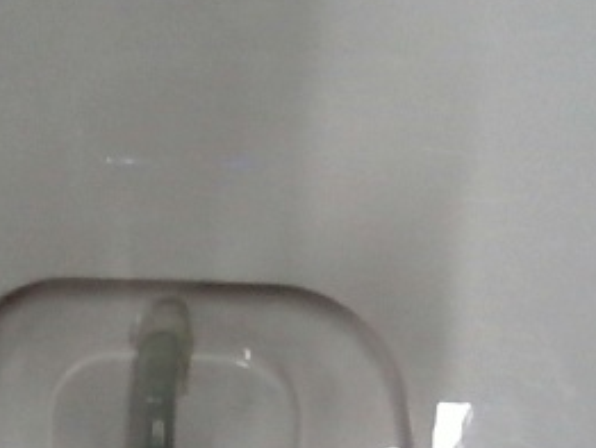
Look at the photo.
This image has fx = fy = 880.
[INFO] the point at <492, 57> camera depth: 6.2 inches
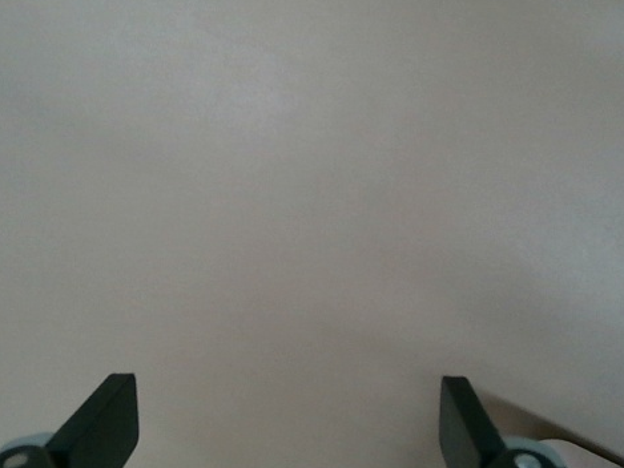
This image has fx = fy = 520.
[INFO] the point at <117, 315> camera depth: 23.1 inches
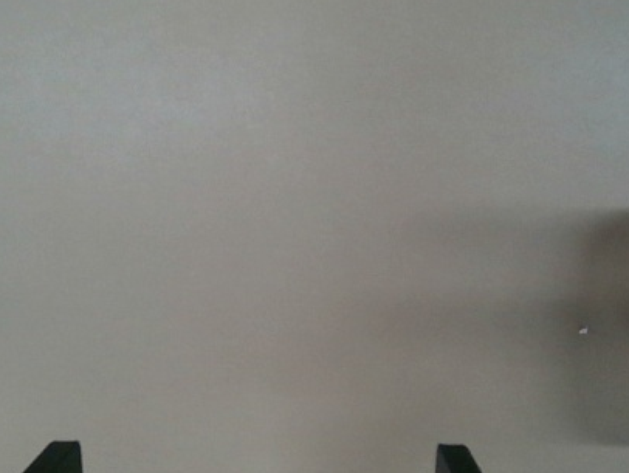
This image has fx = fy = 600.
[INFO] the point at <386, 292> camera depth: 25.2 inches
